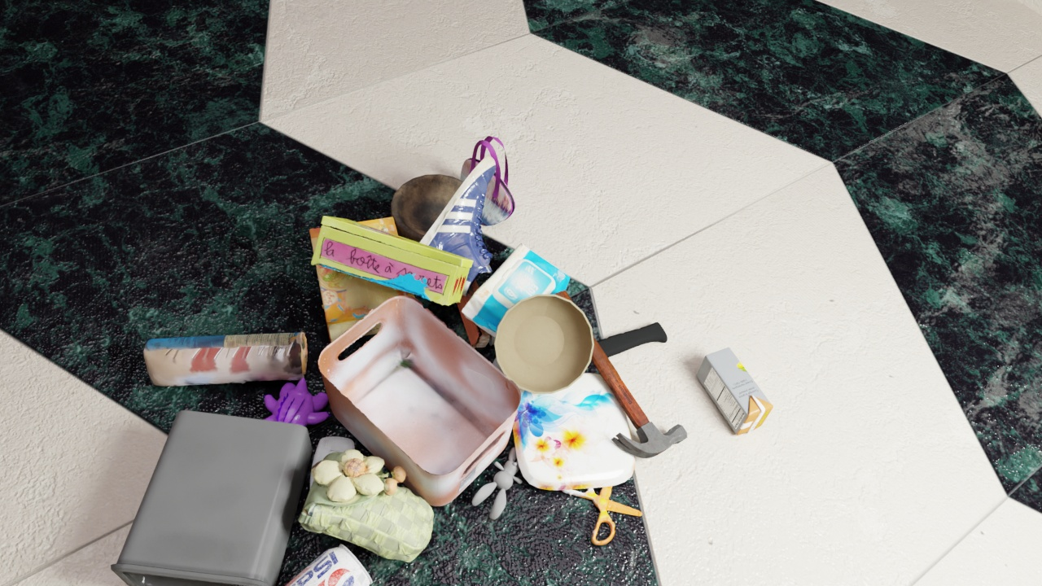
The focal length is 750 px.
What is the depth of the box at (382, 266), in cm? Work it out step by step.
Edges: (319, 235), (469, 283)
Actual span across the view ≈ 24.2 cm
Apparent span = sqrt((469 - 319)^2 + (283 - 235)^2) = 157 px
Depth = focal length * actual span / apparent span = 750 * 24.2 / 157 = 115.6 cm
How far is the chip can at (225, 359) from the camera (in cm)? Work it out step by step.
Edges: (145, 363), (307, 355)
Actual span across the view ≈ 24.9 cm
Apparent span = sqrt((307 - 145)^2 + (363 - 355)^2) = 162 px
Depth = focal length * actual span / apparent span = 750 * 24.9 / 162 = 115.3 cm
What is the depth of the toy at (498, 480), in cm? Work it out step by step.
Edges: (513, 448), (478, 505)
Actual span across the view ≈ 9.9 cm
Apparent span = sqrt((513 - 478)^2 + (505 - 448)^2) = 67 px
Depth = focal length * actual span / apparent span = 750 * 9.9 / 67 = 110.8 cm
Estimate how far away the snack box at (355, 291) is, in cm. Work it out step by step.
Edges: (311, 228), (332, 341)
Actual span across the view ≈ 19.3 cm
Apparent span = sqrt((332 - 311)^2 + (341 - 228)^2) = 115 px
Depth = focal length * actual span / apparent span = 750 * 19.3 / 115 = 125.9 cm
